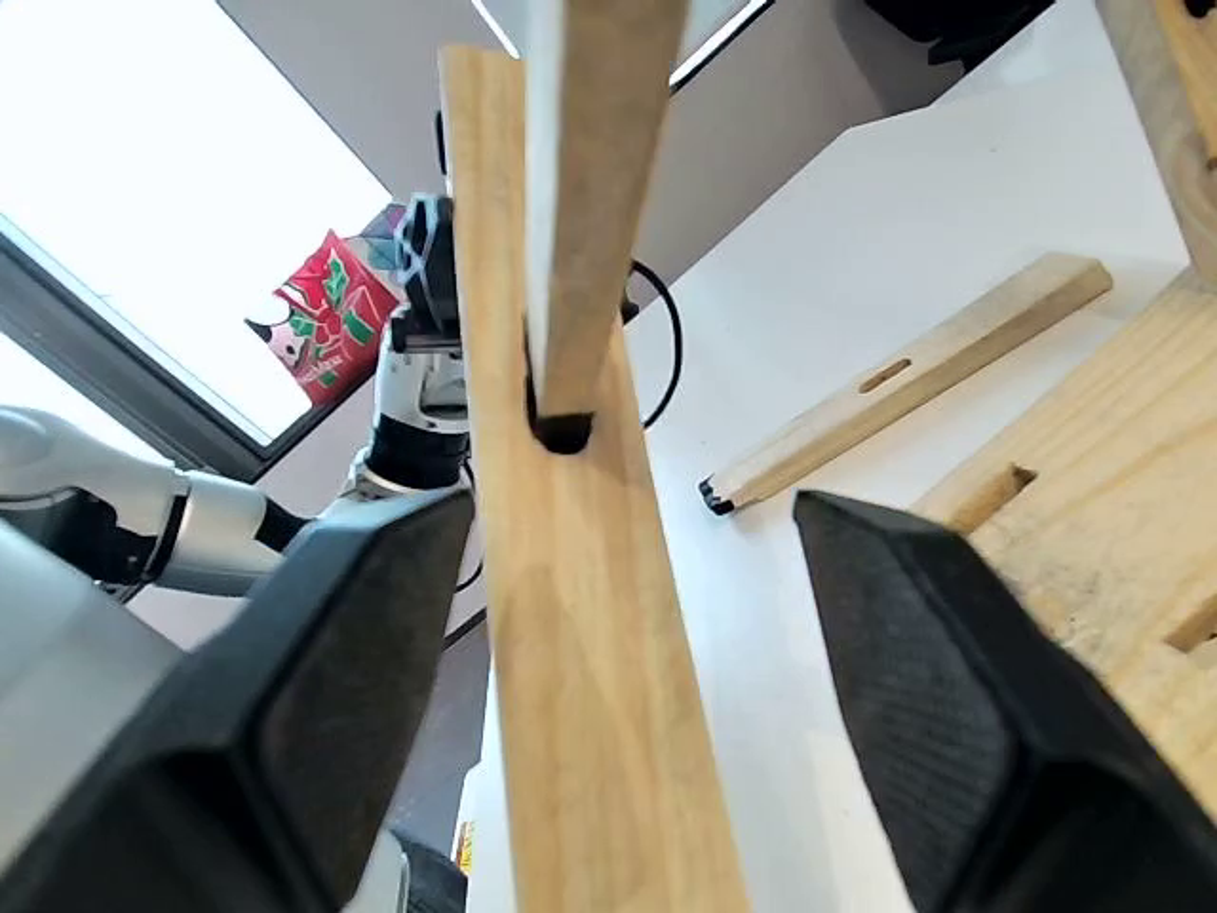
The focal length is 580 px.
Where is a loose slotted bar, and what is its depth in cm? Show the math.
Location: (913, 381)
Opposite edges: (889, 360), (919, 406)
Span in the image = sqrt((919 - 889)^2 + (406 - 360)^2) = 55 px
Actual span: about 3.3 cm
Distance = focal length * actual span / span in the image = 580 * 3.3 / 55 = 34.8 cm
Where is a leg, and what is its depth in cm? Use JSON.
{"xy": [807, 449], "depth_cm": 35.1}
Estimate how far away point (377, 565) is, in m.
0.07
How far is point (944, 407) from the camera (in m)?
0.32
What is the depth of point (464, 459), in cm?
37.9
